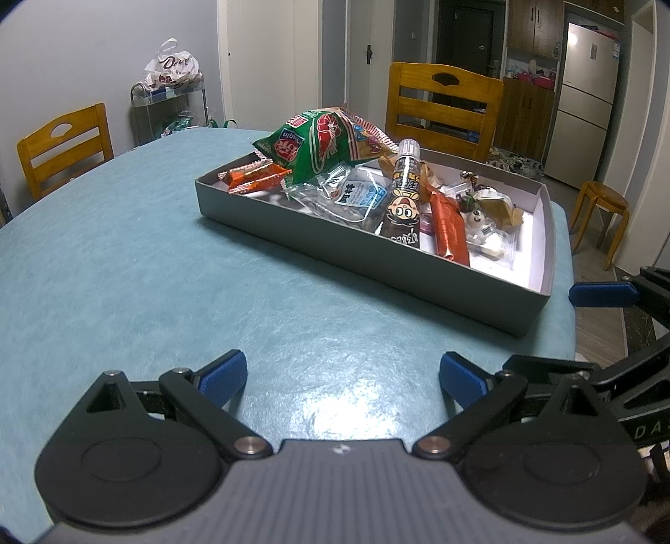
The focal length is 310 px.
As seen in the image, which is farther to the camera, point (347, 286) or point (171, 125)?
point (171, 125)

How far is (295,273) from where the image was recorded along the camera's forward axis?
223mm

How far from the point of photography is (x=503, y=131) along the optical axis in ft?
9.333

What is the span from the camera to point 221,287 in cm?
21.0

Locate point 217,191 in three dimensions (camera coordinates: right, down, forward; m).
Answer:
(-0.104, -0.074, 0.246)

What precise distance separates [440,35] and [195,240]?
4203 mm

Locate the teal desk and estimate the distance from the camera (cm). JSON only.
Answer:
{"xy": [126, 268], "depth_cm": 22.4}

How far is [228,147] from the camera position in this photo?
0.474 meters

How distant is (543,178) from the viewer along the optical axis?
2.600 m

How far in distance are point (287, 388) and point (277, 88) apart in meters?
2.350

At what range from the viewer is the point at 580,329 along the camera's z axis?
1086 millimetres

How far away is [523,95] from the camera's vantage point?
2484mm

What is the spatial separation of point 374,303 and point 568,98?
132.88 inches

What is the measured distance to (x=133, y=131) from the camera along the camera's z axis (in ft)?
3.774

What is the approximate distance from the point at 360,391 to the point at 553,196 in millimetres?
2951

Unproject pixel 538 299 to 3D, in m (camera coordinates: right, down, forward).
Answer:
(0.113, 0.012, 0.150)

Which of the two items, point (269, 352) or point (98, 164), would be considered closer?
point (269, 352)

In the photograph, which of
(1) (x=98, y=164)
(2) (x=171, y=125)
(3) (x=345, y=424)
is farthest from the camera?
(2) (x=171, y=125)
